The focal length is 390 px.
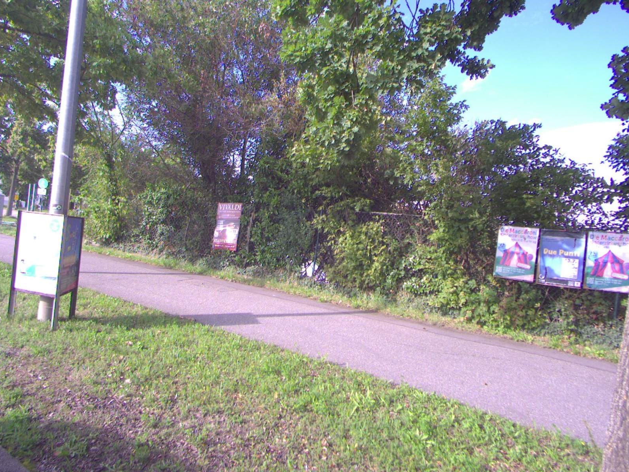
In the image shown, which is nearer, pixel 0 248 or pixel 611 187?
pixel 611 187

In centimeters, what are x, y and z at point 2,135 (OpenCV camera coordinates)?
(-2407, -745, 2954)

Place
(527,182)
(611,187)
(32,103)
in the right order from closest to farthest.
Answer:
(611,187)
(527,182)
(32,103)

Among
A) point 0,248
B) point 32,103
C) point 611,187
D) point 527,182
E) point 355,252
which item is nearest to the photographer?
point 611,187

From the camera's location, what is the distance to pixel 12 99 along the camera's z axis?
9081 millimetres

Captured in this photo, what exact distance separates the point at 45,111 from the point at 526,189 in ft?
32.6

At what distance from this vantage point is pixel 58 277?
13.6ft

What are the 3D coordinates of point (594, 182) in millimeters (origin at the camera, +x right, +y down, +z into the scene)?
(4720, -861, 6697)

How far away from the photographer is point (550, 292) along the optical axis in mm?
6642

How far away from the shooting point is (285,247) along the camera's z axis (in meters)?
8.95

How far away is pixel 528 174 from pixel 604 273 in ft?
6.11

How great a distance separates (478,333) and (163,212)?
888 centimetres

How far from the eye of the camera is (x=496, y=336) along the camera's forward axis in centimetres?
622

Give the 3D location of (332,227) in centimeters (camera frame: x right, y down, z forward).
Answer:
(37, -17, 823)

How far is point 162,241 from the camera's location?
11.3m

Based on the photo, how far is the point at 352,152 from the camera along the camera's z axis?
4274mm

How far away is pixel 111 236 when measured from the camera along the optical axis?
1228 centimetres

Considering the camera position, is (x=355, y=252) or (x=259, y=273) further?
(x=259, y=273)

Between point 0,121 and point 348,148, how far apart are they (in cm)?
3185

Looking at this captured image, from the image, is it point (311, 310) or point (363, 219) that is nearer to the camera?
point (311, 310)

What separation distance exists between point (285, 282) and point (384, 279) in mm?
2358

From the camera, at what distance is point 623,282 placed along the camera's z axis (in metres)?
5.92

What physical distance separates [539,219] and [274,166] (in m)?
5.67
